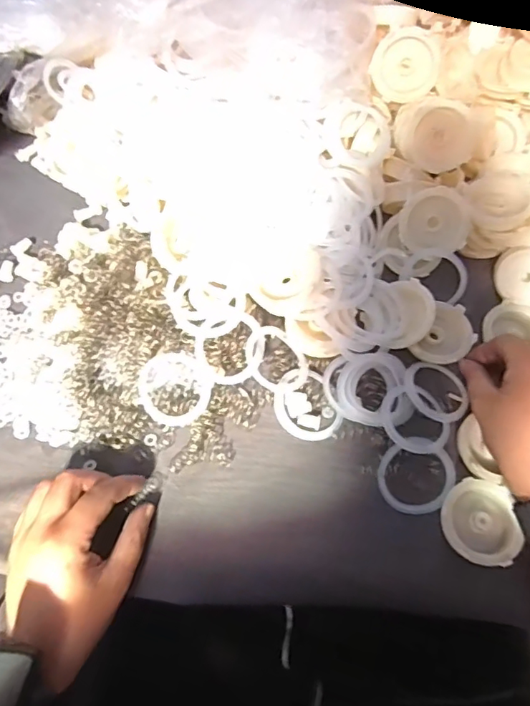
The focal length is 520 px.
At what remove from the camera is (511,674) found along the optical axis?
42.4 cm

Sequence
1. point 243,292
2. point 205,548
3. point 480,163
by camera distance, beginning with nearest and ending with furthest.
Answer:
point 205,548
point 243,292
point 480,163

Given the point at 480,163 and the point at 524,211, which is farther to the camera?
the point at 480,163

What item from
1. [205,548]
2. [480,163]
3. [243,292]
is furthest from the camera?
[480,163]

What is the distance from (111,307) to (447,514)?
286mm

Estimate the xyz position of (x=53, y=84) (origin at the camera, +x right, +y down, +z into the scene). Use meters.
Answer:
(-0.180, -0.229, 0.442)

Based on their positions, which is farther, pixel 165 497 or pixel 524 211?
pixel 524 211

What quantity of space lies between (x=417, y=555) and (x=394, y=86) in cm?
37.4

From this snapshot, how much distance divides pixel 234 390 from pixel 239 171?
0.585ft

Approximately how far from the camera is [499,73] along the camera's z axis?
1.483 feet

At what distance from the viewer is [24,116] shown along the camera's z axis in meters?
0.439

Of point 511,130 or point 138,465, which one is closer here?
point 138,465

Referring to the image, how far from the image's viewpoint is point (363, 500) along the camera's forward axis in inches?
14.31

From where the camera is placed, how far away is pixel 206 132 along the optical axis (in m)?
0.428

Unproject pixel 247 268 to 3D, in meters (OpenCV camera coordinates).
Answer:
(-0.013, -0.065, 0.396)

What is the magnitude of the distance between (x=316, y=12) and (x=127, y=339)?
0.301m

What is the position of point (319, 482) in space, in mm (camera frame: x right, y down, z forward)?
(38, 90, 361)

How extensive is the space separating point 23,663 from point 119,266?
0.899 ft

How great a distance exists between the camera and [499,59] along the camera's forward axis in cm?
45.1

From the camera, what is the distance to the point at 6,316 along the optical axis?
0.420 metres

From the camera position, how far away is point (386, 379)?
38.7cm

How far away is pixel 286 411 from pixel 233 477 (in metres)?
0.061

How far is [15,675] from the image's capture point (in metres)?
0.255
